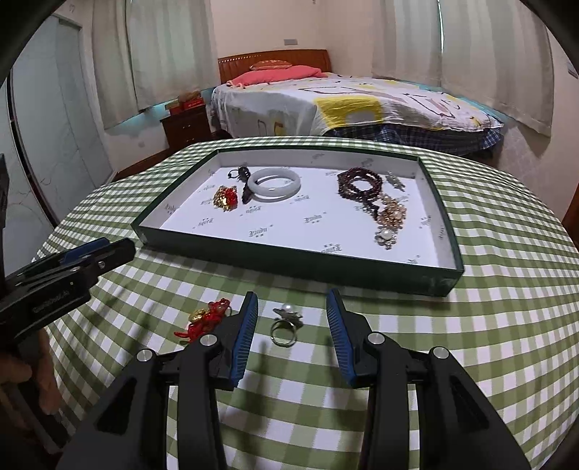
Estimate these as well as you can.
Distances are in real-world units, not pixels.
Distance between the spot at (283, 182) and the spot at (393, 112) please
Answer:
I'd say 20.2 inches.
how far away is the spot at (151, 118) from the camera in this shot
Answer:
About 68.8 inches from the camera.
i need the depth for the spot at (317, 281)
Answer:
The depth is 7.0 inches.
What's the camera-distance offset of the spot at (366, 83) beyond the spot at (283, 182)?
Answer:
My estimate is 28.2 inches.
